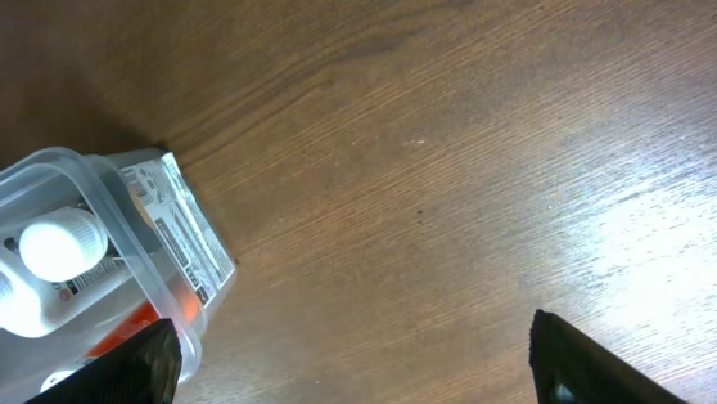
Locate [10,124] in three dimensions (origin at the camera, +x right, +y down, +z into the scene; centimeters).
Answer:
(-25.1, -5.6, 28.4)

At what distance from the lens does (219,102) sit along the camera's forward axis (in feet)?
0.885

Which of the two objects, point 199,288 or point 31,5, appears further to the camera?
point 31,5

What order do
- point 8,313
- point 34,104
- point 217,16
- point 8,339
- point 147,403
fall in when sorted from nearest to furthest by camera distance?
point 147,403
point 8,313
point 217,16
point 34,104
point 8,339

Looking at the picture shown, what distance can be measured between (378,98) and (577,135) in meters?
0.125

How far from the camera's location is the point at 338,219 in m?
0.286

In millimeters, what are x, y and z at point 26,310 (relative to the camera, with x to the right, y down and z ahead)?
(-158, 52, 191)

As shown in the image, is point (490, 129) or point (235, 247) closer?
point (490, 129)

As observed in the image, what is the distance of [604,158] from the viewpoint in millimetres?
263

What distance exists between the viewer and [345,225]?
0.287 metres

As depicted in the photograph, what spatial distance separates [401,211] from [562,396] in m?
0.199

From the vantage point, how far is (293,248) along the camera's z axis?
0.965 feet

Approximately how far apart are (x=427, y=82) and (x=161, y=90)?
17.5 cm

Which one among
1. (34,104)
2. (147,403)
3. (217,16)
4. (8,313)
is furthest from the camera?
(34,104)

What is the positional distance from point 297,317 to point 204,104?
6.47 inches

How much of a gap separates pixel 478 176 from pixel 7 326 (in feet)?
0.889

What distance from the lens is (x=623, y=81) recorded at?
0.251m

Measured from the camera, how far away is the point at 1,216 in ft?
0.650

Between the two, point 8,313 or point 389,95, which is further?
point 389,95

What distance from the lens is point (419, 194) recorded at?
0.277m

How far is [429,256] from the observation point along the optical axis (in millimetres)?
289

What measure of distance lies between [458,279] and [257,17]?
21.7cm

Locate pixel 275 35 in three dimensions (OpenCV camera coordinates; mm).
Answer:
(-52, -105, 256)
